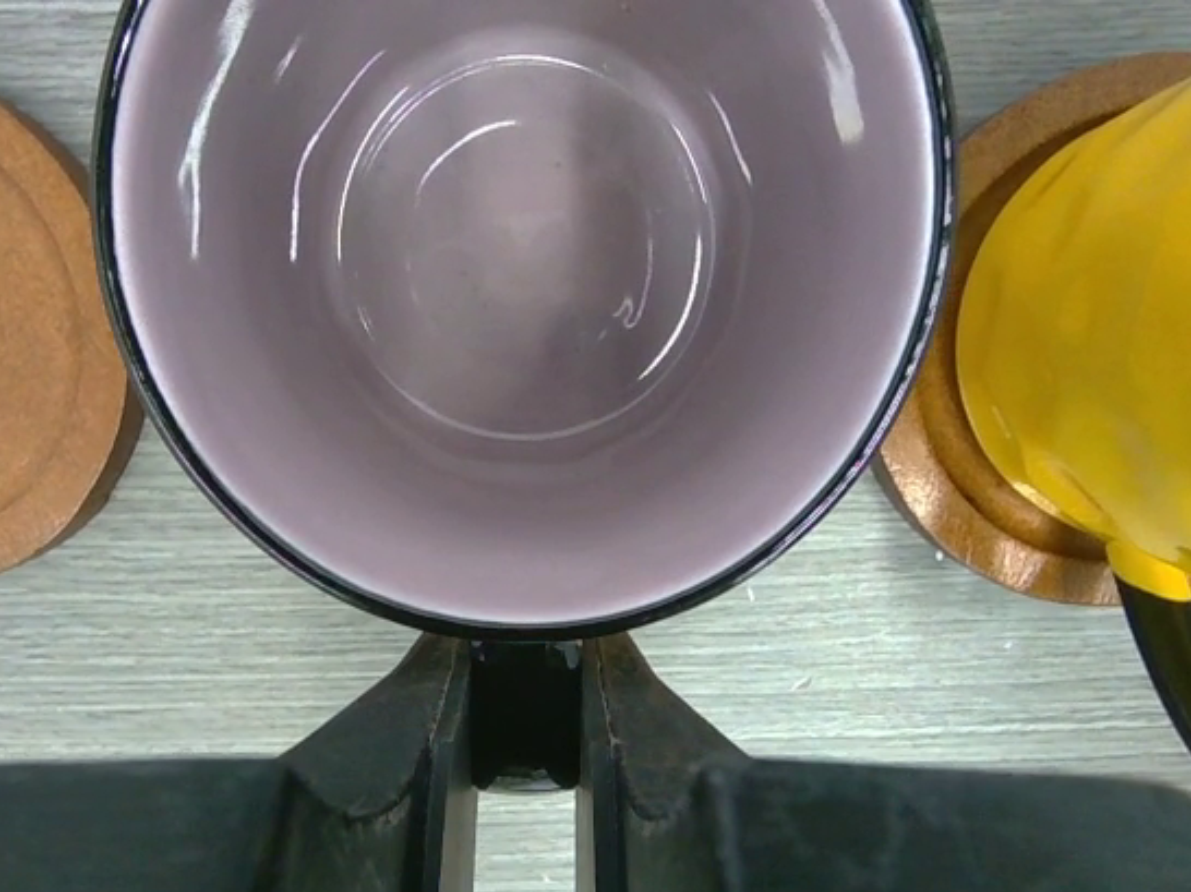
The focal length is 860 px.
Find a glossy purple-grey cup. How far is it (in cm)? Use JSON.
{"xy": [524, 306], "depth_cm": 12.3}
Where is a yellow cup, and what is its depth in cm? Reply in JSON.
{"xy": [1091, 350], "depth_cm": 12.1}
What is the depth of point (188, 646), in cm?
19.7
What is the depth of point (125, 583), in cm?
19.4
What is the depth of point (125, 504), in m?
0.190
